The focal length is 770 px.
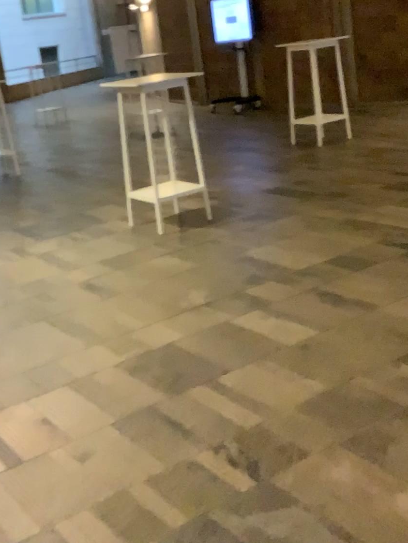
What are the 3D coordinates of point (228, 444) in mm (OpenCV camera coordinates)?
(88, 633, 2937)

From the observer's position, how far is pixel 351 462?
2719mm

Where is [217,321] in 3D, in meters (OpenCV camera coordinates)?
(0.07, 0.26, 4.13)

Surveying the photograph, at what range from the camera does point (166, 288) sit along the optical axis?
4740 mm

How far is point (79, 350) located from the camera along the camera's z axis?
3997mm

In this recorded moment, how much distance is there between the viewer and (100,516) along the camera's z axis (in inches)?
103

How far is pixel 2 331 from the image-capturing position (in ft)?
14.3

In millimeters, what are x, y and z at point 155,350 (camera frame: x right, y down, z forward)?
(-240, 384, 3870)

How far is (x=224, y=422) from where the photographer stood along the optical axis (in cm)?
309

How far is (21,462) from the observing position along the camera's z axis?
3005 mm

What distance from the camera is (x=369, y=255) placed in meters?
4.76

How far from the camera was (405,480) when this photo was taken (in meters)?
2.59
